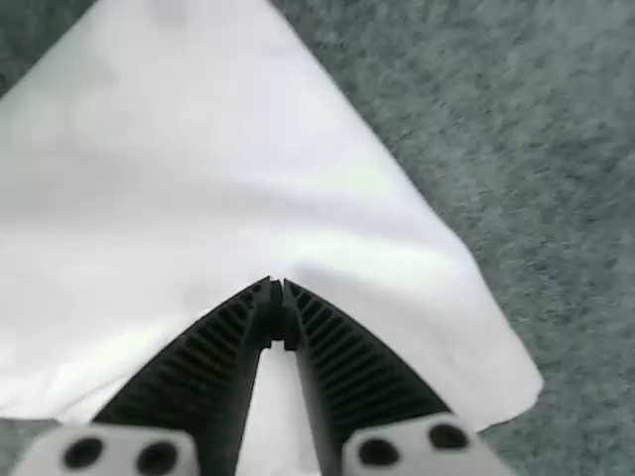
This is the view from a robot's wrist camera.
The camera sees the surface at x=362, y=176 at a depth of fifteen centimetres.
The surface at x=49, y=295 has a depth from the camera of sixteen centimetres.
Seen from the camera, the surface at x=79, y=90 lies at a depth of fourteen centimetres.
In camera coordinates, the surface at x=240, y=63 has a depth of thirteen centimetres.
